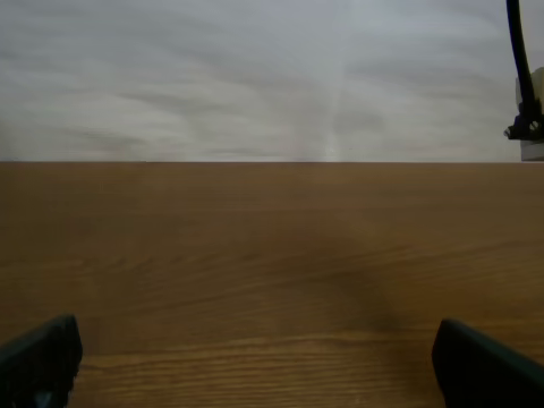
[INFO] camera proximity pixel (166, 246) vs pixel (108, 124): pixel (166, 246)
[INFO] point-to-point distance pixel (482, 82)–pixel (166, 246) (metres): 0.614
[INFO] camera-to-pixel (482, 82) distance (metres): 0.668
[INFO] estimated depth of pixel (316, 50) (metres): 0.585
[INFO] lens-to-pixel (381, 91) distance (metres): 0.641
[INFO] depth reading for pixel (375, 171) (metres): 0.671
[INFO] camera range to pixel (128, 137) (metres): 0.590
